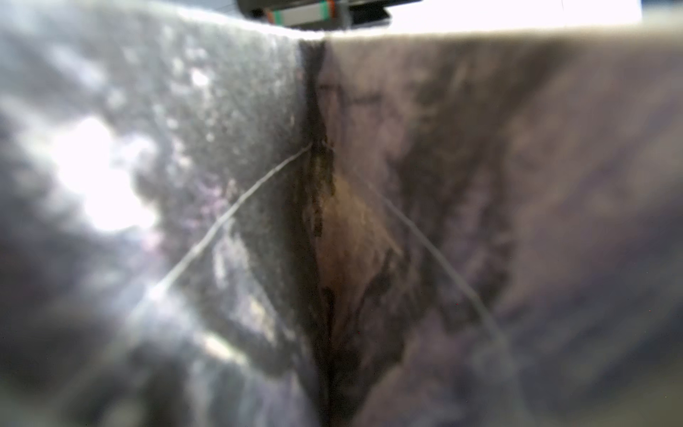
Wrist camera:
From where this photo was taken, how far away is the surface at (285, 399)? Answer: 8.5 cm
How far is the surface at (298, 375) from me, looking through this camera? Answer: 9.2 cm
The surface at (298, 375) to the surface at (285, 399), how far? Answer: 0.8 cm
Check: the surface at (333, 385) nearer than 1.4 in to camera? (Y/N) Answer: N
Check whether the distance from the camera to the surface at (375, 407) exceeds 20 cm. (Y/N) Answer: N
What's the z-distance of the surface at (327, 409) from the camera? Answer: 8.0 cm
